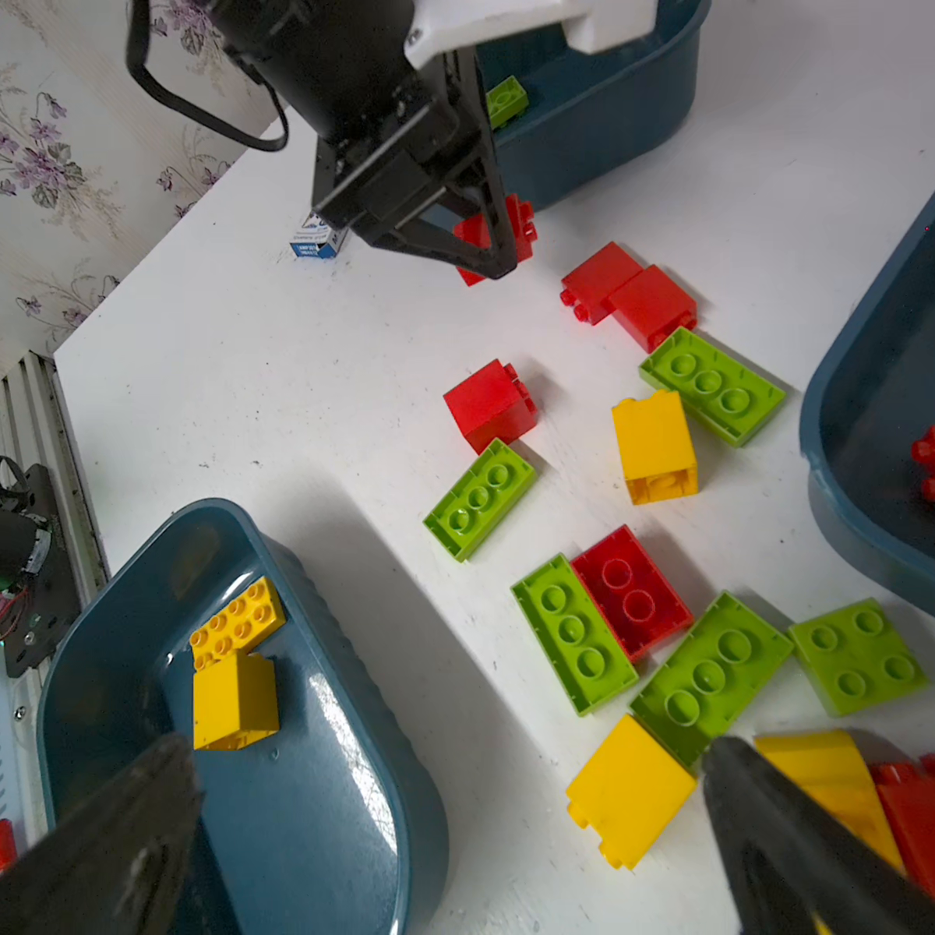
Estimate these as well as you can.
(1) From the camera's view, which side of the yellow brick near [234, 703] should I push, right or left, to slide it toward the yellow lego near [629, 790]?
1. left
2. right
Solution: 1
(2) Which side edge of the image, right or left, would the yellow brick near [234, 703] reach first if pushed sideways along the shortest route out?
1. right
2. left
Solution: 2
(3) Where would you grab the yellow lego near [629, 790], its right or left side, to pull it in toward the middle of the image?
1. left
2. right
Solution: 1
